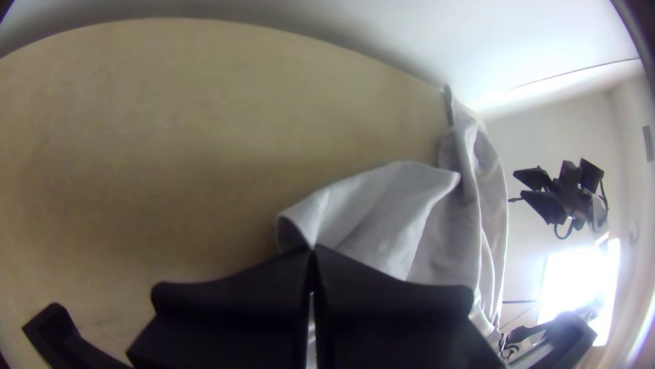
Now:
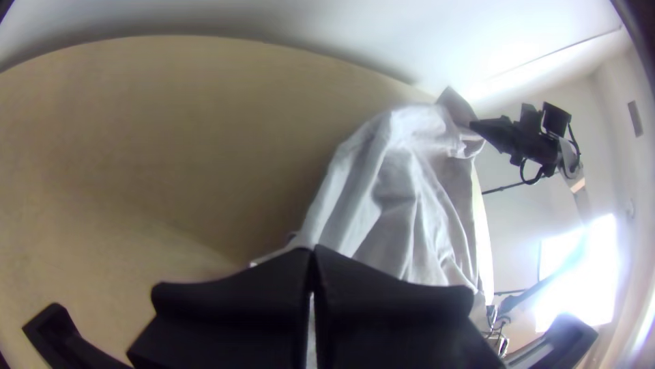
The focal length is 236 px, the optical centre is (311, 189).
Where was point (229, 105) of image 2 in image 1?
[221, 168]
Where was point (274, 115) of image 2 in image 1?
[306, 178]
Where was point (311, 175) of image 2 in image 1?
hidden
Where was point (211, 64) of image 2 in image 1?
[185, 75]
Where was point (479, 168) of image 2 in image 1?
hidden
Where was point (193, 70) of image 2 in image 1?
[147, 91]
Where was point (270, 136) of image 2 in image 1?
hidden
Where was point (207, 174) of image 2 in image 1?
hidden
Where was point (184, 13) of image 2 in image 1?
out of view
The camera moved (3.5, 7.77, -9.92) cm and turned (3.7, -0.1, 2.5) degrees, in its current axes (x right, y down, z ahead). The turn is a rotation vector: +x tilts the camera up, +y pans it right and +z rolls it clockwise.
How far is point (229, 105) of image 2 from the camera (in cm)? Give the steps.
Match in image 1: (221, 168)
Lens distortion: too large to triangulate
Estimated depth ≈ 20.4 cm
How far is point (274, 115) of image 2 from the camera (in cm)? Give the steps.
Match in image 1: (306, 178)
Lens distortion: small
With the camera's turn undone = (306, 178) rotated by (-3.7, 0.1, -2.5) degrees = (306, 193)
Disparity in y = 193 - 115 = 78 px
Pixels from centre = 193 - 189 = 4 px
Depth = (focal length × move down - pixels from centre × move ahead) / disparity = (236 × 7.77 - 4 × (-9.92)) / 78 = (1833.72 - (-39.68)) / 78 = 1873.4 / 78 = 24.0 cm
